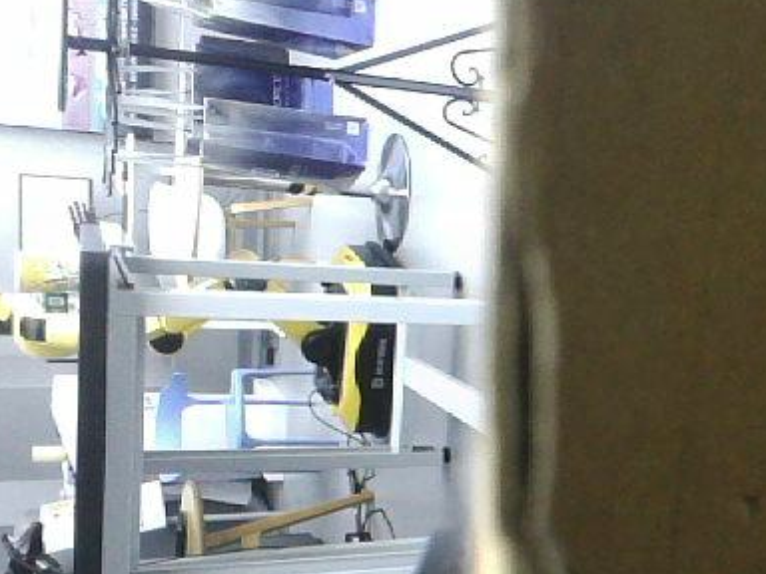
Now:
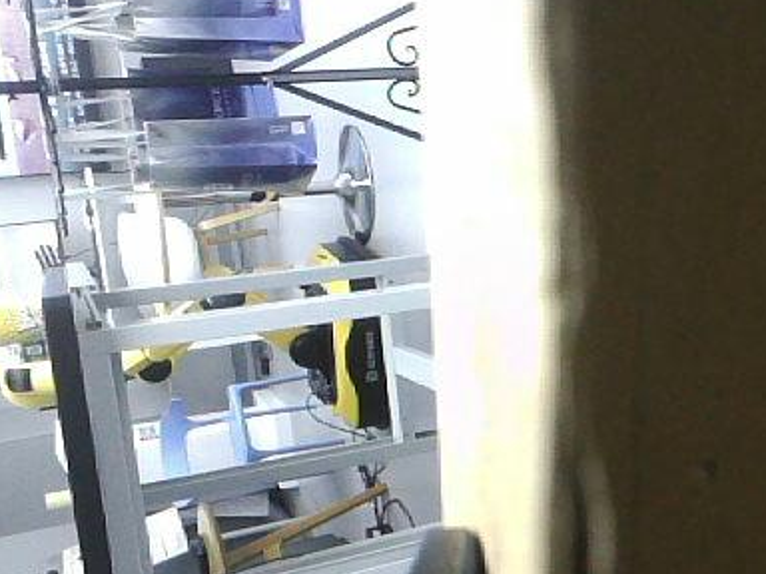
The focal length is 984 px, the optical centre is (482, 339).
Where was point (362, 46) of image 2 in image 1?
[426, 60]
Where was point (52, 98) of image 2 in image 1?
[121, 60]
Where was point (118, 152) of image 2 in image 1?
[165, 122]
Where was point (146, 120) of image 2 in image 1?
[206, 96]
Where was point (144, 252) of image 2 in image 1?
[176, 224]
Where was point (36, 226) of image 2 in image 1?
[71, 181]
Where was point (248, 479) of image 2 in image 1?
[236, 464]
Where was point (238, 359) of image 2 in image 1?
[245, 345]
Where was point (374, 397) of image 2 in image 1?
[376, 404]
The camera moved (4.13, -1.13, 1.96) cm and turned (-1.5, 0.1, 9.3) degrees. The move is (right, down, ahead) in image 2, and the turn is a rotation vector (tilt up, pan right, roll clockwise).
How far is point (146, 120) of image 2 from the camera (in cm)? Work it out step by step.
Same point in image 1: (206, 96)
Lens distortion: small
Corrected for the turn = (206, 96) rotated by (1.5, -0.1, -9.3) degrees = (164, 117)
Disparity in x = 164 - 146 = 18 px
Pixels from centre = 164 - 482 = -318 px
Depth = (focal length × move right - pixels from centre × move ahead) / disparity = (984 × 4.13 - (-318) × 1.96) / 18 = (4063.92 - (-623.28)) / 18 = 4687.2 / 18 = 260.4 cm
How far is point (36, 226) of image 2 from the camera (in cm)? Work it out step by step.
Same point in image 1: (71, 181)
Lens distortion: small
Corrected for the turn = (71, 181) rotated by (1.5, -0.1, -9.3) degrees = (45, 224)
Disparity in x = 45 - 36 = 9 px, too small to triangulate
Estimated depth ≈ 529.6 cm
